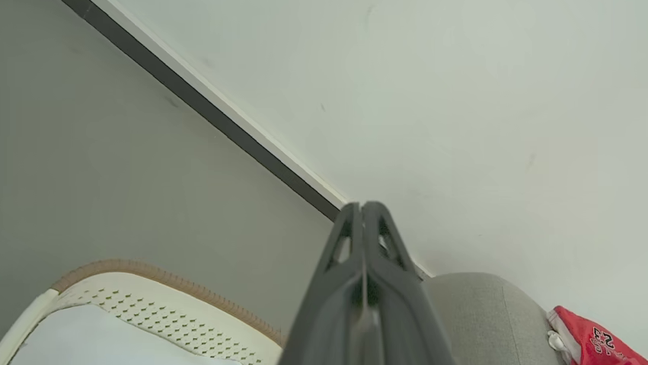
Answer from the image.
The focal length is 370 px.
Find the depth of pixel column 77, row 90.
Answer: 23.5 inches
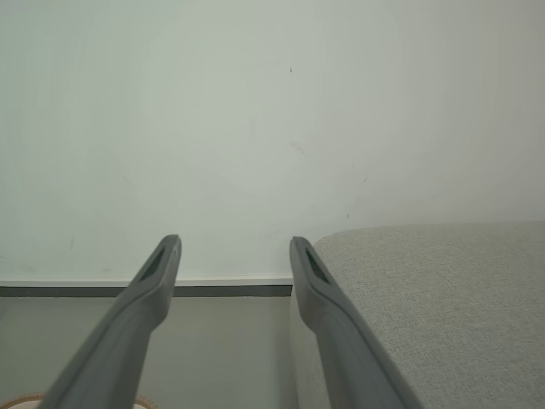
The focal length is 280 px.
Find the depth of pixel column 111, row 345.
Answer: 2.3 inches
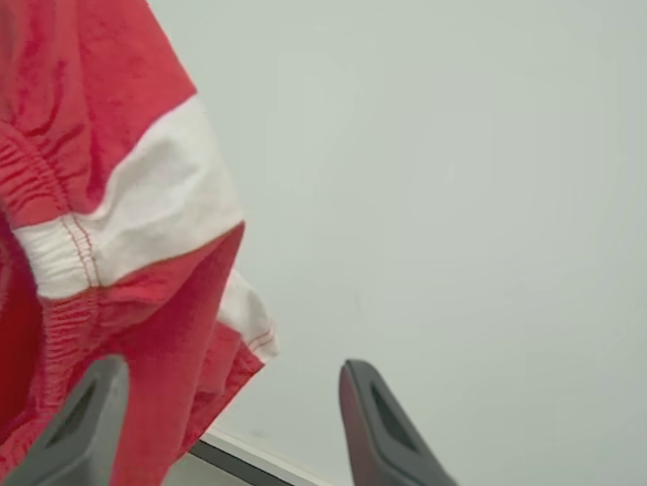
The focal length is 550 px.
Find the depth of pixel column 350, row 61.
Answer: 28.1 inches
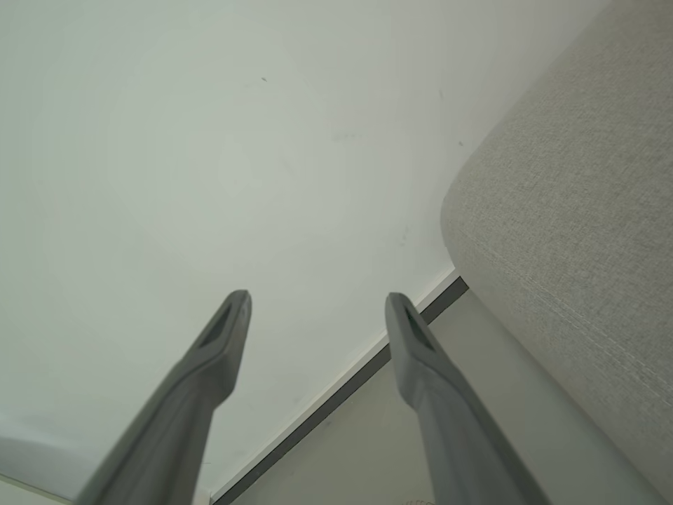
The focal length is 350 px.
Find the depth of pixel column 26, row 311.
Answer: 26.9 inches
